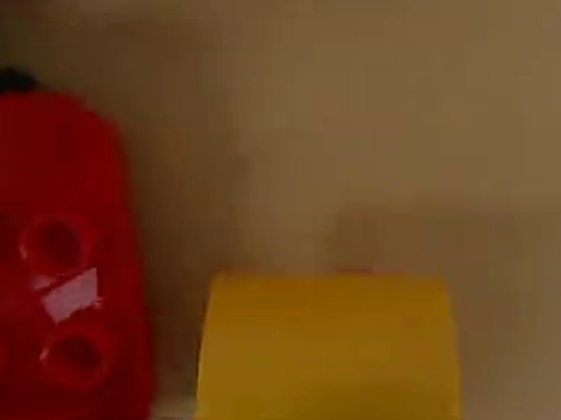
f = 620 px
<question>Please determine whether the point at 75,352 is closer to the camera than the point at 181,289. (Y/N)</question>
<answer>Y.</answer>
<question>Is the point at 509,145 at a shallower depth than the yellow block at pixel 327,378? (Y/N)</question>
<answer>N.</answer>
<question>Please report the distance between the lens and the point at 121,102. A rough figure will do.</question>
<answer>About 4 in.</answer>
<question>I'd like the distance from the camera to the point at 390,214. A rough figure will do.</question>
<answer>About 4 in.</answer>
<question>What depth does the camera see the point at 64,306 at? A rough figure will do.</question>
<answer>About 3 in.</answer>
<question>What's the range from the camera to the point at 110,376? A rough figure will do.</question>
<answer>About 3 in.</answer>
